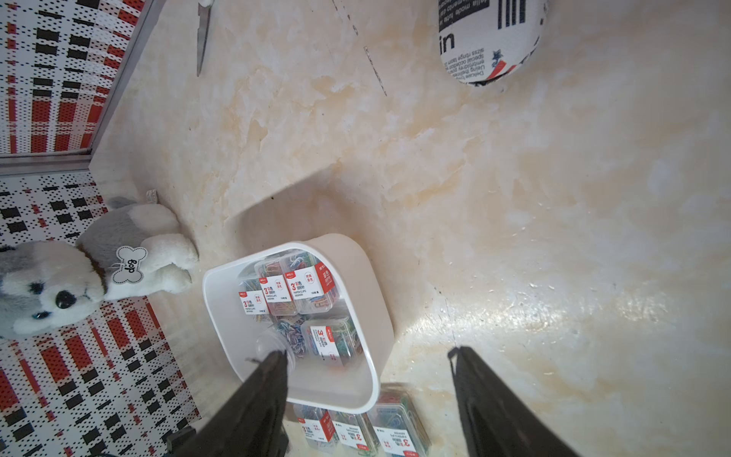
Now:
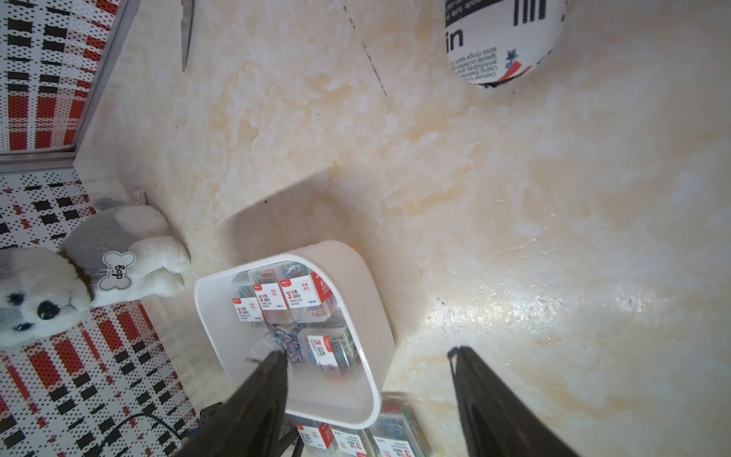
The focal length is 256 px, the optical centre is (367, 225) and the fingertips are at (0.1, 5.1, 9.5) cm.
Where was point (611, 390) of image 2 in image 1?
[600, 374]
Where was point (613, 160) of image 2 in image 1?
[594, 151]
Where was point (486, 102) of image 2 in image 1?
[477, 100]
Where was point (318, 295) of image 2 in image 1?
[321, 286]
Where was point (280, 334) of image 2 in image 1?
[284, 326]
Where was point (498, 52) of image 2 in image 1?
[485, 53]
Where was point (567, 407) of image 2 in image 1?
[559, 392]
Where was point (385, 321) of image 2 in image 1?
[385, 311]
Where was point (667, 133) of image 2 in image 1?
[641, 126]
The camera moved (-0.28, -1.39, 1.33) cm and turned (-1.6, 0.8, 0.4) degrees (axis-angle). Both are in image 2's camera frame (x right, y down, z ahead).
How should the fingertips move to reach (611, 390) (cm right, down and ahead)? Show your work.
Match in image 1: (600, 374)
Lens distortion: small
Corrected for the turn = (600, 374) rotated by (1.6, -0.8, -0.4) degrees = (591, 361)
Disparity in y = 361 - 390 = -29 px
Pixels from centre = 361 - 225 = 136 px
Depth = (focal length * move down - pixels from centre * move ahead) / disparity = (256 * (-1.39) - 136 * 1.33) / (-29) = (-355.84 - 180.88) / (-29) = -536.72 / (-29) = 18.5 cm
Right of the camera ~ 17.7 cm
Down from the camera ~ 11.2 cm
Offset = (right, down, depth) - fingertips = (17.7, 11.2, 18.5) - (0.1, 5.1, 9.5) = (17.6, 6.1, 9.0) cm
Between the fingers? no
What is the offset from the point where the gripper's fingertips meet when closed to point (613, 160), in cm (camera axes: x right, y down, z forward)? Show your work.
Match in image 1: (594, 151)
Lens distortion: small
Corrected for the turn = (594, 151) rotated by (1.6, -0.8, -0.4) degrees = (589, 143)
Disparity in x = 589 - 613 = -24 px
Pixels from centre = 589 - 367 = 222 px
Depth = (focal length * move right - pixels from centre * move ahead) / disparity = (256 * (-0.28) - 222 * 1.33) / (-24) = (-71.68 - 295.26) / (-24) = -366.94 / (-24) = 15.3 cm
Right of the camera ~ 14.7 cm
Down from the camera ~ -3.6 cm
Offset = (right, down, depth) - fingertips = (14.7, -3.6, 15.3) - (0.1, 5.1, 9.5) = (14.6, -8.7, 5.8) cm
Between the fingers? no
